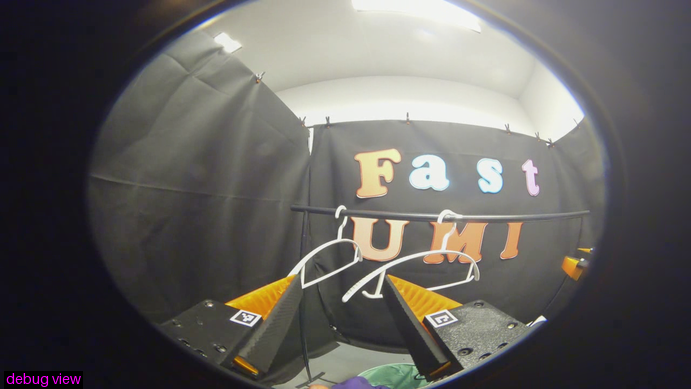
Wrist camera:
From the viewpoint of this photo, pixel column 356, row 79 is 1589 mm away.
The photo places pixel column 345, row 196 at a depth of 962 mm.
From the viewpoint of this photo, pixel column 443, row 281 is 703 mm away.
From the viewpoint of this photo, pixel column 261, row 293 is 94 mm away.
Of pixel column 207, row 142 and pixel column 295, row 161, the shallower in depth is pixel column 207, row 142.
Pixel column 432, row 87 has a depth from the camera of 1330 mm.
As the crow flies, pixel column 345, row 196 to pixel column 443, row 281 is 776 mm.
